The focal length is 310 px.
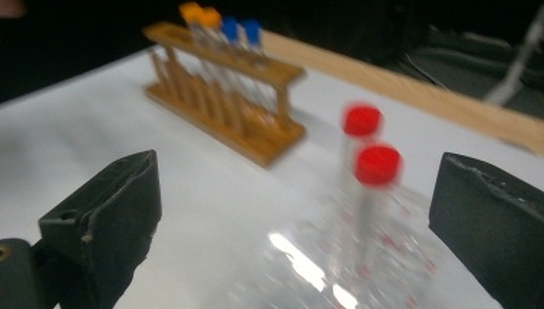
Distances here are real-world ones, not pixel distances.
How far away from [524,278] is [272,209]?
0.226m

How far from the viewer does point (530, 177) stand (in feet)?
0.960

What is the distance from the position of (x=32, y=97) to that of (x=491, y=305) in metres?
0.603

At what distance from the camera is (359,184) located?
15.1cm

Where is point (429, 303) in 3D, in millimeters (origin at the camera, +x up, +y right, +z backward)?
(-103, 108, -218)

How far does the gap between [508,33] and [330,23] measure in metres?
1.059

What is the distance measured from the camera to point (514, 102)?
1.406 metres

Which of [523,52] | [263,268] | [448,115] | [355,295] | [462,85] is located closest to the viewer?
[355,295]

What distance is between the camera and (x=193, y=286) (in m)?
0.235

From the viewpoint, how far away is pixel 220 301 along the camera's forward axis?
22.6cm

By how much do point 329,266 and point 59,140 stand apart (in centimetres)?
35.6

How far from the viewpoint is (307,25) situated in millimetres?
1569

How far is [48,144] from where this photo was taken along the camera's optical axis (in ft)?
1.236

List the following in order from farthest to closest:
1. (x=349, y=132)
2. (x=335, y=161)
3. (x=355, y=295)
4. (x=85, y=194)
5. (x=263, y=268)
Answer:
(x=335, y=161) → (x=263, y=268) → (x=355, y=295) → (x=349, y=132) → (x=85, y=194)

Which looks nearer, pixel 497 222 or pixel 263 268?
pixel 497 222

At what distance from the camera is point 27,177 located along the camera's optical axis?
335 millimetres

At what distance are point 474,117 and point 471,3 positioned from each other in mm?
1850

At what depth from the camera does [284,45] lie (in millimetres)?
591

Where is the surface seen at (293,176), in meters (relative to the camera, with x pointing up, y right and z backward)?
(-0.021, 0.021, -0.313)

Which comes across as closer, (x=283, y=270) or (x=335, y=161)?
(x=283, y=270)

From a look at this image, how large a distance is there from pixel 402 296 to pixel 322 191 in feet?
0.353

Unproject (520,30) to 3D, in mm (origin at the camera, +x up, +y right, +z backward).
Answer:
(673, 1351, -1711)

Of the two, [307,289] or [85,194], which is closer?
[85,194]
